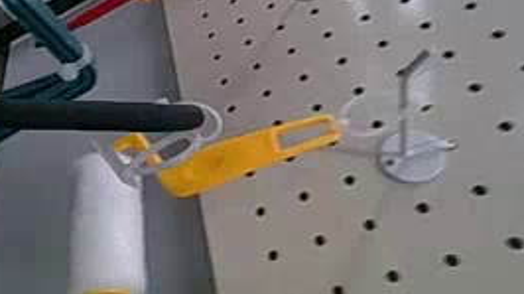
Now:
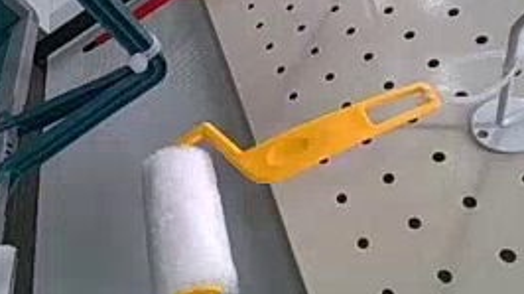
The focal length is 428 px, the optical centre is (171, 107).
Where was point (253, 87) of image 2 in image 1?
[196, 96]
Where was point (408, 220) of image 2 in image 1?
[315, 237]
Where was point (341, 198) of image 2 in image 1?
[260, 211]
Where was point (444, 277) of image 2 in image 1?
[337, 292]
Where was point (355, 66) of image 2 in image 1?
[291, 85]
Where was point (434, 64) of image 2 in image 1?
[359, 91]
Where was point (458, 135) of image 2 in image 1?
[368, 161]
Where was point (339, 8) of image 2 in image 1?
[284, 27]
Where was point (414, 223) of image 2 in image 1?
[319, 241]
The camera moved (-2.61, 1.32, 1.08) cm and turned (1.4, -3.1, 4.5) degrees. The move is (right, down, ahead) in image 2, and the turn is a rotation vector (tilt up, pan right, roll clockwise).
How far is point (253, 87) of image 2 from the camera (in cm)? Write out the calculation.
Same point in image 1: (196, 96)
Lens distortion: small
With the camera's turn undone = (196, 96) rotated by (-1.4, 3.1, -4.5) degrees = (219, 104)
Parallax in x = 219 - 253 = -34 px
Pixels from centre = 219 - 171 = 48 px
Depth = (focal length * move right - pixels from centre * move ahead) / parallax = (428 * (-2.61) - 48 * 1.08) / (-34) = (-1117.08 - 51.84) / (-34) = -1168.92 / (-34) = 34.4 cm
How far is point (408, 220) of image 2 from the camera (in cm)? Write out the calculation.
Same point in image 1: (315, 237)
Lens distortion: small
With the camera's turn undone = (315, 237) rotated by (-1.4, 3.1, -4.5) degrees = (353, 238)
Parallax in x = 353 - 408 = -55 px
Pixels from centre = 353 - 171 = 182 px
Depth = (focal length * move right - pixels from centre * move ahead) / parallax = (428 * (-2.61) - 182 * 1.08) / (-55) = (-1117.08 - 196.56) / (-55) = -1313.64 / (-55) = 23.9 cm
